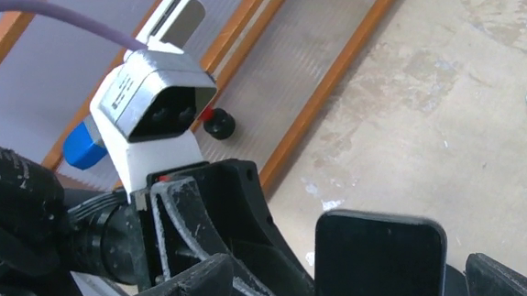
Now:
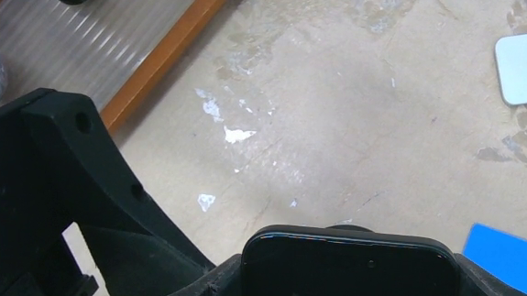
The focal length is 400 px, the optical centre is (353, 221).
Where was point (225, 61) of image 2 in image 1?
[319, 154]
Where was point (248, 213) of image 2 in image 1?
hidden
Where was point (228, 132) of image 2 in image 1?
[324, 203]
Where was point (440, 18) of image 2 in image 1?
[476, 89]
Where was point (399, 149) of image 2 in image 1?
[458, 194]
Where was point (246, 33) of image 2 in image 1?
[332, 133]
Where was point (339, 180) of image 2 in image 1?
hidden
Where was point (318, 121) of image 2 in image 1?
[390, 184]
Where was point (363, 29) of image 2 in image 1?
[417, 111]
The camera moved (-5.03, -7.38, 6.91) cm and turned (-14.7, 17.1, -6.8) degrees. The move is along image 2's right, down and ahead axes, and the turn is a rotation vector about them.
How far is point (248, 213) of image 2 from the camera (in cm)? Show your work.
Same point in image 1: hidden, so can't triangulate
Depth by eye ≈ 38.3 cm
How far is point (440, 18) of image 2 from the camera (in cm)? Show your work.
Same point in image 1: (476, 89)
Lens distortion: small
Without the rotation = (476, 89) rotated by (14.7, -17.1, 6.8) degrees = (382, -17)
Shift in x = 382 - 440 = -58 px
Pixels from centre = 382 - 353 = 29 px
Depth = (focal length × move right - pixels from centre × move ahead) / shift = (400 × (-5.03) - 29 × 6.91) / (-58) = (-2012 - 200.39) / (-58) = -2212.39 / (-58) = 38.1 cm
